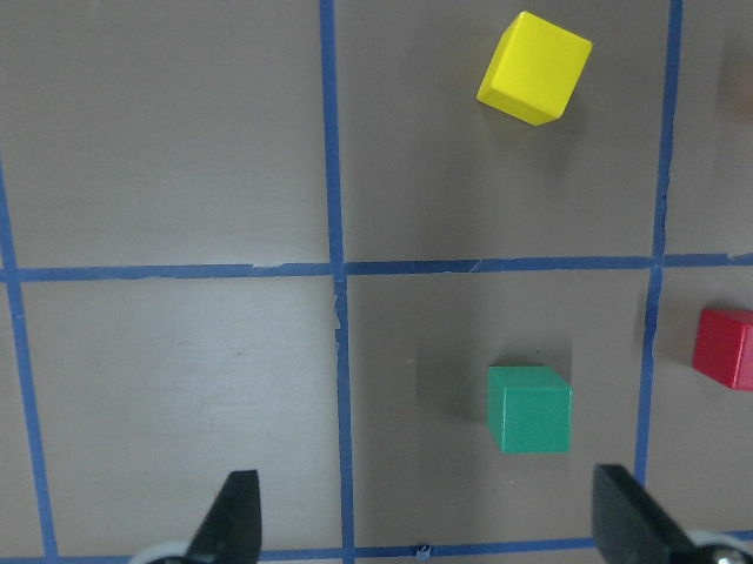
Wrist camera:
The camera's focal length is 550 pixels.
Q1. do i go right to grab the red block?
A1. yes

Q2. Ignoring left-right and up-down, how far ahead of the fingers along the tool axis is the red block, in cm?
A2. Looks like 23.7 cm.

